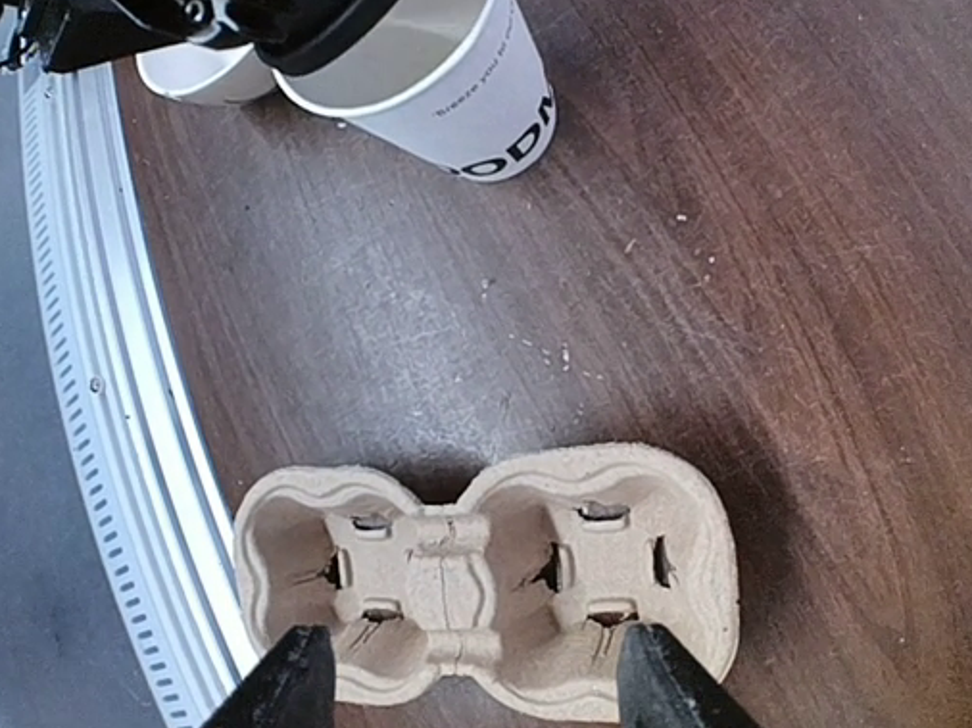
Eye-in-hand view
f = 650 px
**Question:** Sideways, where's the cardboard carrier at (485, 569) compared to the fingertips?
**Answer:** 6mm to the right

**Question:** How far in front of the end effector tip, along its axis, is the cardboard carrier at (485, 569)?
**Answer:** around 111mm

